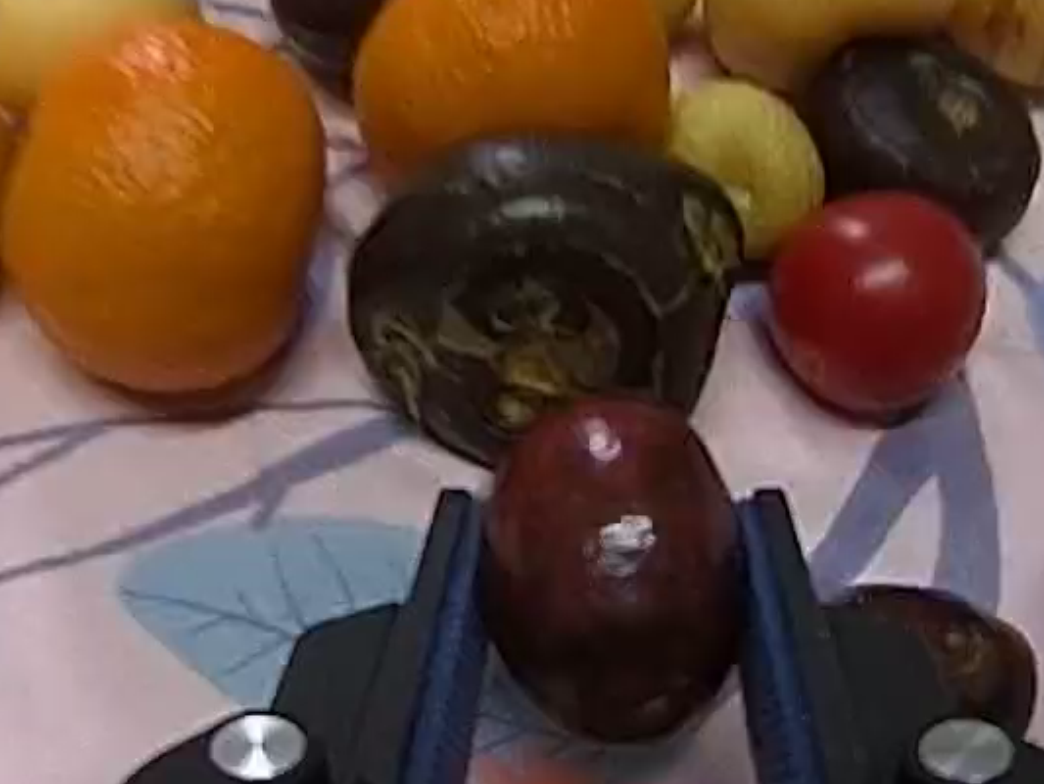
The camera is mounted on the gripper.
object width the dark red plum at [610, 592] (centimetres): 2
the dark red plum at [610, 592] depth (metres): 0.10
